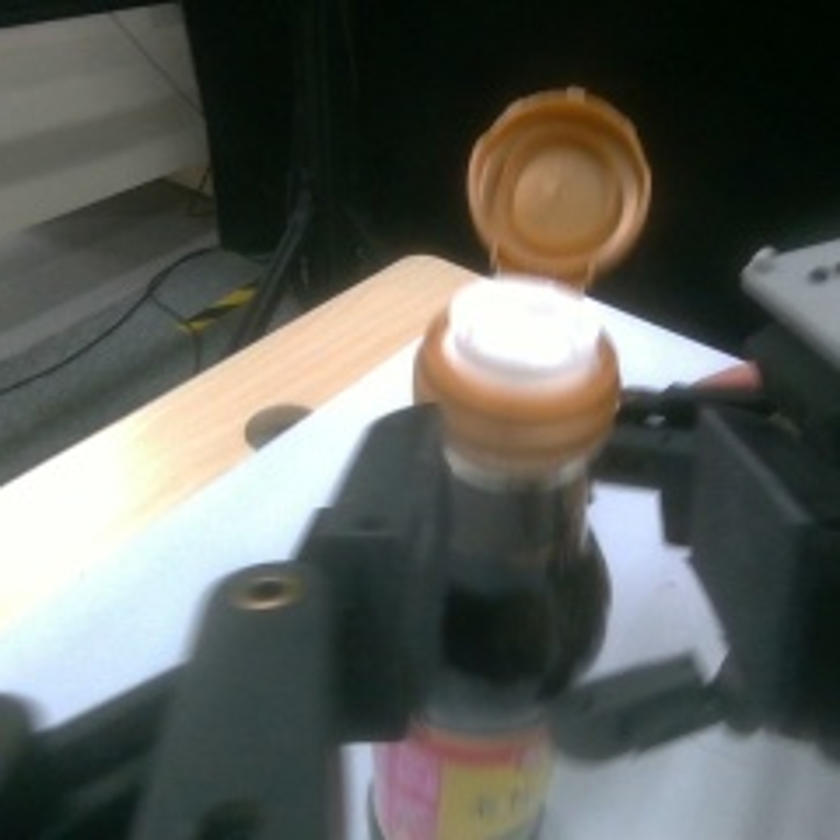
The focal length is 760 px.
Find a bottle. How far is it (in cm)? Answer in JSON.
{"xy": [516, 365], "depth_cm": 13.5}
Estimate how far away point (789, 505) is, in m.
0.08
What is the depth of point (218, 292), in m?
1.80
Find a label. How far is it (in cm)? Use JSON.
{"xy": [456, 782], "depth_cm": 20.5}
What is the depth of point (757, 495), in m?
0.08
